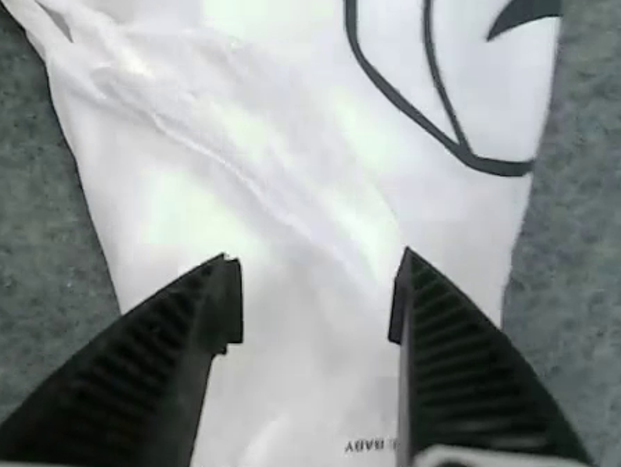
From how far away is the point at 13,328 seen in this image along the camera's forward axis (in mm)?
197

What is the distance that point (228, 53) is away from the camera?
0.520ft

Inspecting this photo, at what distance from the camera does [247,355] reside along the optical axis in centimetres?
20.2

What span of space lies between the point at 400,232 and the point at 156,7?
0.091 meters

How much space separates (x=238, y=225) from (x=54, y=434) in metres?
0.102

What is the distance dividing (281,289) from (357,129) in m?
0.054

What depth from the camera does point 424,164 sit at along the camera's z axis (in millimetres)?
179

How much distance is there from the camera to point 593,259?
21.3cm

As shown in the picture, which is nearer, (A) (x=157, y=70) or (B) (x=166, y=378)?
(B) (x=166, y=378)

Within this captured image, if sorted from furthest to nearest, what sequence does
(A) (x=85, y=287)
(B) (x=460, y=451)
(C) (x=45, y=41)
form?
(A) (x=85, y=287)
(C) (x=45, y=41)
(B) (x=460, y=451)

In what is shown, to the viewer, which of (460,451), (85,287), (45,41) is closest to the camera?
(460,451)

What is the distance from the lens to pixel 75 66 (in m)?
0.155

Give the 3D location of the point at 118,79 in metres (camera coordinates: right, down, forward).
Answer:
(-0.049, -0.039, 0.157)

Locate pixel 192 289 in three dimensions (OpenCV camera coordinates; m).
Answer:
(-0.023, 0.011, 0.120)

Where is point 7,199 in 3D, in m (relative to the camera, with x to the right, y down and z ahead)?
(-0.086, -0.010, 0.176)

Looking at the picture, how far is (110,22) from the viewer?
15.3 cm

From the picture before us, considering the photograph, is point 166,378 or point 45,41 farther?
point 45,41

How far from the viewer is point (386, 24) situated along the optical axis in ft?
0.526

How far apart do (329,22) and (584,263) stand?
4.67 inches

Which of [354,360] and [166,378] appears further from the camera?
[354,360]

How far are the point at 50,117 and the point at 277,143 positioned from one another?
6.1 cm

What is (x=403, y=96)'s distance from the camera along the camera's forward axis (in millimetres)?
170

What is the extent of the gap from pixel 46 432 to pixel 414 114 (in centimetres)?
12.3
